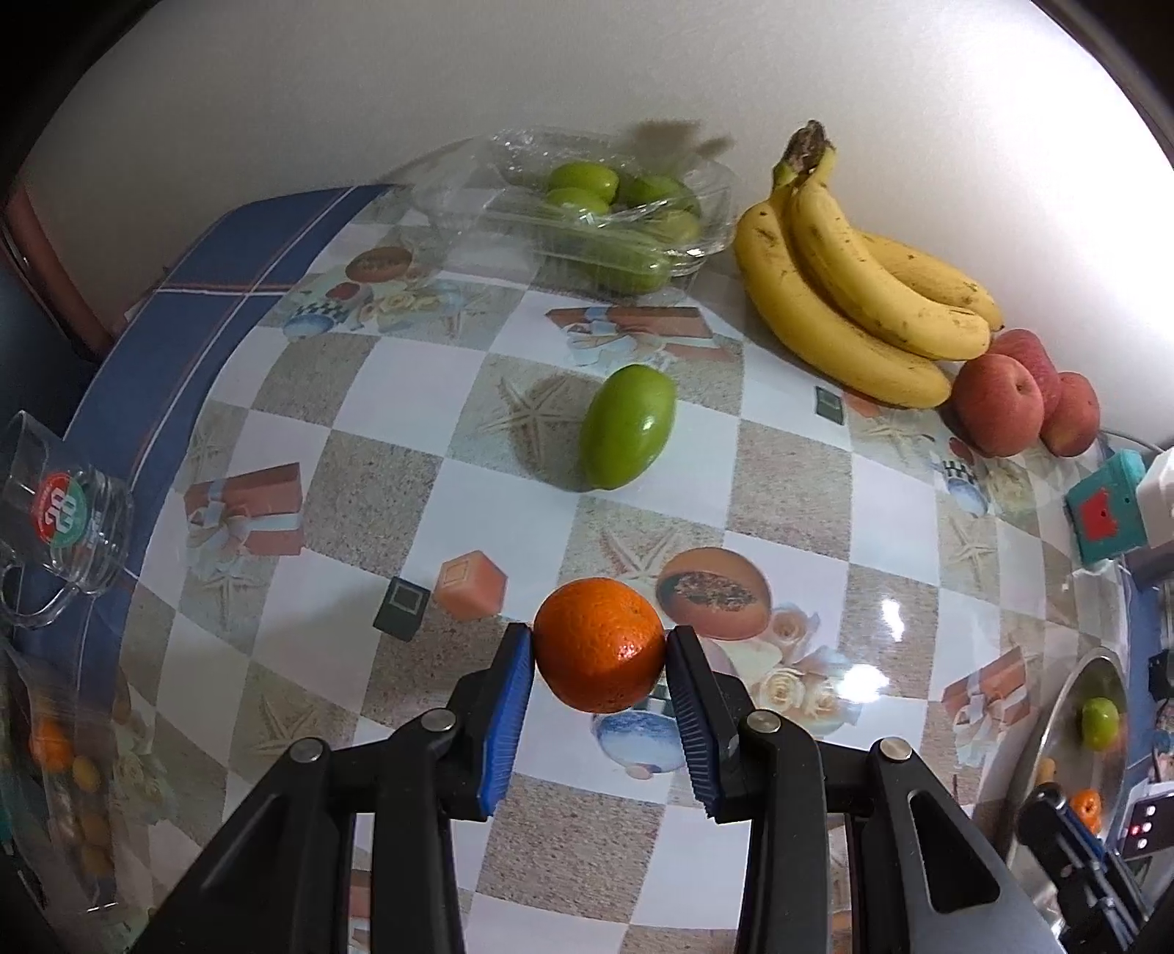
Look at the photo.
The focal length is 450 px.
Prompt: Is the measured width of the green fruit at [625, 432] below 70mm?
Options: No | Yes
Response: Yes

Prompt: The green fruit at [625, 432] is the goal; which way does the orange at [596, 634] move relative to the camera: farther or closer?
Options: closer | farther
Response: farther

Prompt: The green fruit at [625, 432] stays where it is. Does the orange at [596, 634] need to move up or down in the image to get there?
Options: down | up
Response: up

